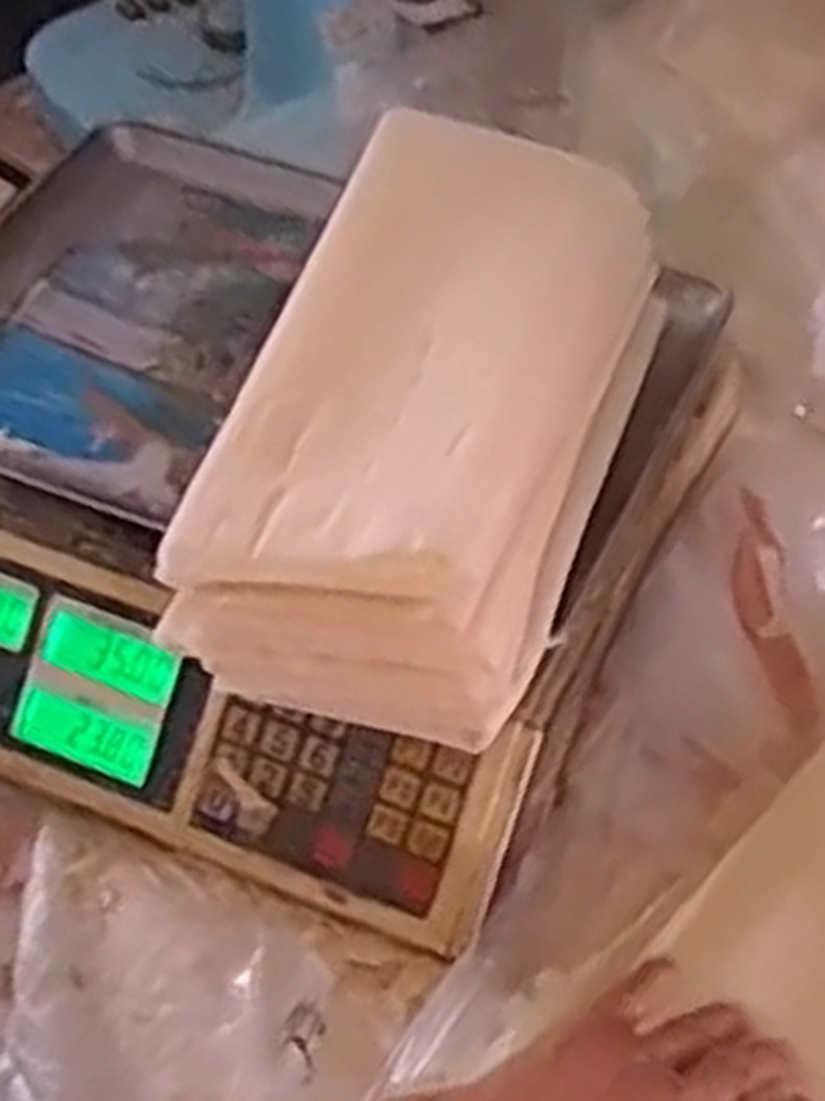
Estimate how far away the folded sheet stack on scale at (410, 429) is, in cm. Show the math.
Endpoints: (519, 137), (308, 712)
Physical size ≈ 23.3 cm
Size in pixels = √((519 - 308)² + (712 - 137)²) = 612 px
Focal length ≈ 1490 px
Distance from the camera = focal length · physical size / size in pixels = 1490 · 23.3 / 612 = 56.7 cm
